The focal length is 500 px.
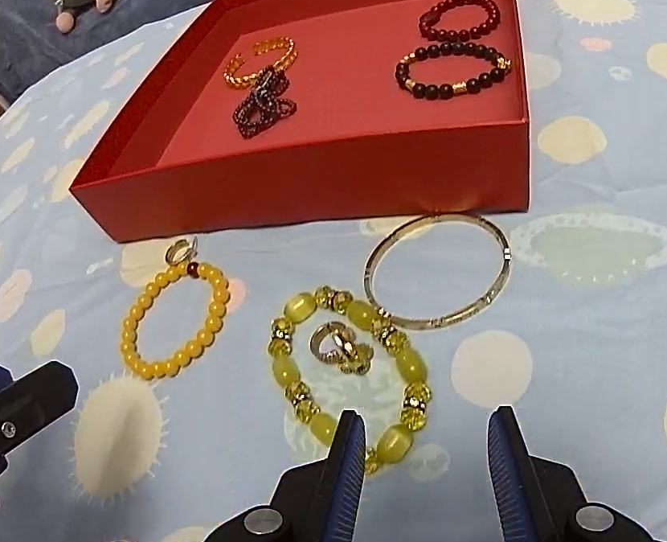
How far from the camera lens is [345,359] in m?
0.19

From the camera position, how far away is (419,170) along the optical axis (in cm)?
19.8

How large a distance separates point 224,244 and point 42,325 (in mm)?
143

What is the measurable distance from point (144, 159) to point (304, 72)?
4.90 inches

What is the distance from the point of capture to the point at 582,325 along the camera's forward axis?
0.545 ft

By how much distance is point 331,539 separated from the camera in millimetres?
79

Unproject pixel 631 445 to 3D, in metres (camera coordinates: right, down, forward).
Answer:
(0.096, 0.057, 0.135)

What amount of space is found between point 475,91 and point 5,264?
1.230ft

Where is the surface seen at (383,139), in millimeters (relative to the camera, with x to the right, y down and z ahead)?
(18, -51, 187)

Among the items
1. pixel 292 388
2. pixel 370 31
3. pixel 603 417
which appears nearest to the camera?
pixel 603 417

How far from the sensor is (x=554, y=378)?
15.9cm

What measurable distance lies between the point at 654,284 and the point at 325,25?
1.048ft

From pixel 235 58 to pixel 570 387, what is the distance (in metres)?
0.34

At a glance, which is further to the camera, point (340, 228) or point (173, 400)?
point (340, 228)

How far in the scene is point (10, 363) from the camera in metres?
0.28

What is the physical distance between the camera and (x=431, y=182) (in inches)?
7.95

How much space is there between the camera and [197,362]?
22.0 centimetres

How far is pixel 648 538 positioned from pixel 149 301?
0.795 ft

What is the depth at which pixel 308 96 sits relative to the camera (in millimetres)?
312

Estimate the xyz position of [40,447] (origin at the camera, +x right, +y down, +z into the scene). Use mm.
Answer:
(-165, 90, 227)

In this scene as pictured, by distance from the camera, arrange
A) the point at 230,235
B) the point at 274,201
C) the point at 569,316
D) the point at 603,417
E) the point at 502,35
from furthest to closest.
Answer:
the point at 502,35, the point at 230,235, the point at 274,201, the point at 569,316, the point at 603,417

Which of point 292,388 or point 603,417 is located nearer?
point 603,417

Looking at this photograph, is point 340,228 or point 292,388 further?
point 340,228
